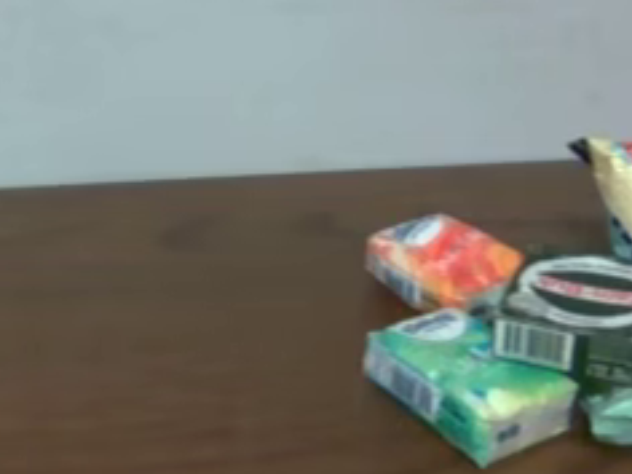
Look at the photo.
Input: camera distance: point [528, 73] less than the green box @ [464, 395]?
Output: No
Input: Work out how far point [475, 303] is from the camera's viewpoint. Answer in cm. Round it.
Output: 44 centimeters
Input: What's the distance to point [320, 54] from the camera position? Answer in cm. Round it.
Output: 58 centimeters
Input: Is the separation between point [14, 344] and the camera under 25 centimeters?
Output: No
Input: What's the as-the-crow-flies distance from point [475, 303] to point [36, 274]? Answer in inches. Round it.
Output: 9 inches
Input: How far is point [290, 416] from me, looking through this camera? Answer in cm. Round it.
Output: 39 centimeters
